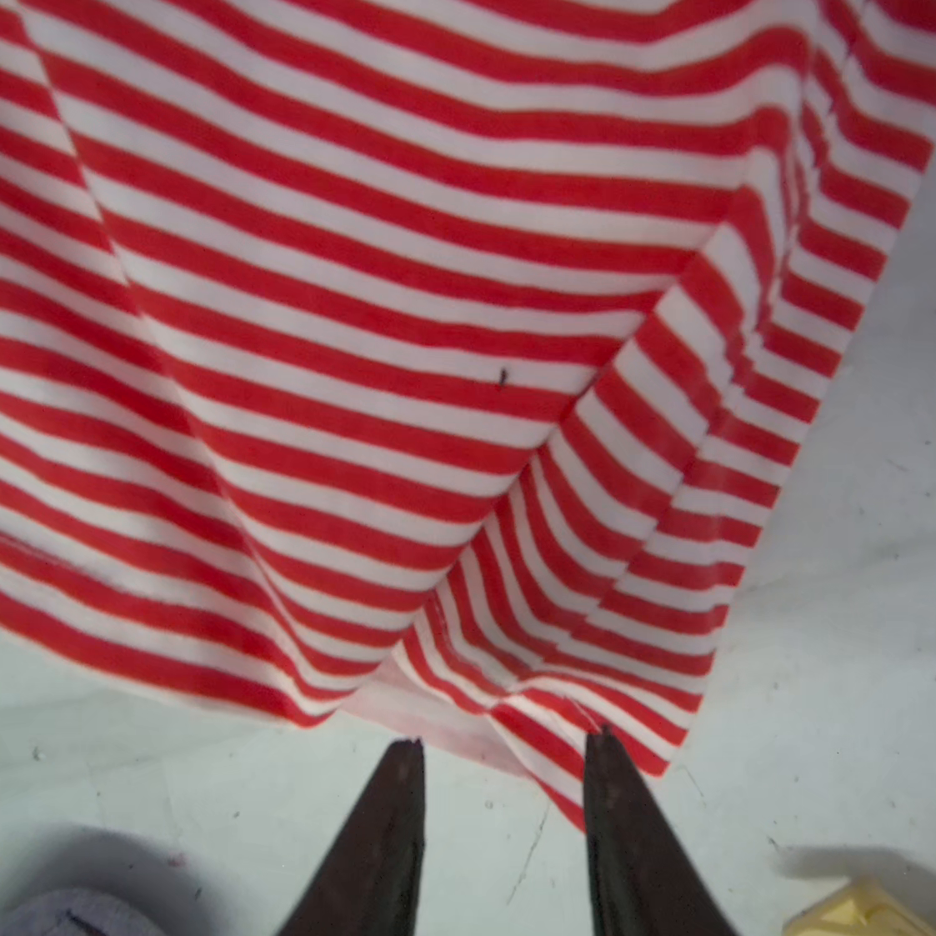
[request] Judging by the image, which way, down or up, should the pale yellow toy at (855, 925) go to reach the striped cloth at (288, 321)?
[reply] up
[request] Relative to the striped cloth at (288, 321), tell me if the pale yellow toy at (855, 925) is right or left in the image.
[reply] right
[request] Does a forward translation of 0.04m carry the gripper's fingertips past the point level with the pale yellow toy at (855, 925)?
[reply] yes
